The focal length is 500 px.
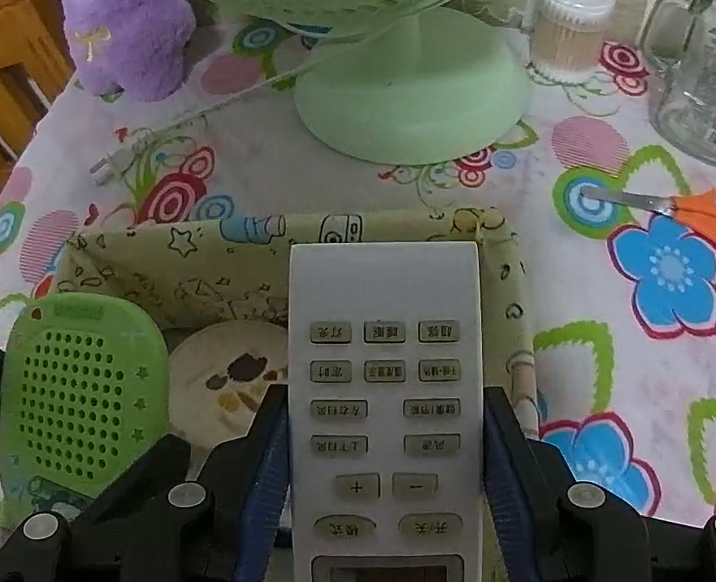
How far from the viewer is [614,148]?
1.013 ft

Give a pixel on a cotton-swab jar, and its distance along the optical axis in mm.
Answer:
(574, 31), 298 mm

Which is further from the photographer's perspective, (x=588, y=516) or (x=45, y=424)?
(x=45, y=424)

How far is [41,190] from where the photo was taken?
0.362 m

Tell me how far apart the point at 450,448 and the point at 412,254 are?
0.142 feet

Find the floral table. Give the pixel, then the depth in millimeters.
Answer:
(700,368), 235 millimeters

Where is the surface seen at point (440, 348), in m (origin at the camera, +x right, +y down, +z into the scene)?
(0.018, 0.012, 0.106)

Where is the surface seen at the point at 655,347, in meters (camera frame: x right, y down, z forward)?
(0.167, 0.033, 0.245)

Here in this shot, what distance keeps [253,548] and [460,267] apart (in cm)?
6.9

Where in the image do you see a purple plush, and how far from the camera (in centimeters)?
[123,19], 32.2 centimeters

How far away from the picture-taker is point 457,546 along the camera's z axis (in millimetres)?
99

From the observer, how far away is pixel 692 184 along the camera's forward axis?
289 mm

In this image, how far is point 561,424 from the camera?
0.236 m

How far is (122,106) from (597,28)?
1.308 ft

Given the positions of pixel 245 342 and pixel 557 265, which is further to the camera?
pixel 557 265

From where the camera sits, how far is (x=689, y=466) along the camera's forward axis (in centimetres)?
21.2

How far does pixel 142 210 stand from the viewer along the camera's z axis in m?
0.334

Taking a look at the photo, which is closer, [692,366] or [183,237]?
[183,237]

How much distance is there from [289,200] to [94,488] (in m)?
0.225

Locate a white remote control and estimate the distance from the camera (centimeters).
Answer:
(384, 417), 10.6 centimeters

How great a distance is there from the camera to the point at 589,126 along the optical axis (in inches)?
12.58
